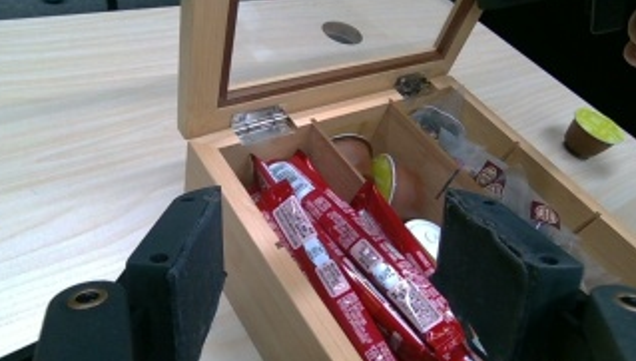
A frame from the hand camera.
Prompt: So how far away from us is pixel (x=164, y=298) in this picture?
Response: 2.7in

Prompt: Figure out whether pixel (x=359, y=312) or pixel (x=24, y=168) is nearer the camera.
Response: pixel (x=359, y=312)

Prompt: Which is nearest the camera out of pixel (x=521, y=258) and pixel (x=335, y=156)?
Response: pixel (x=521, y=258)

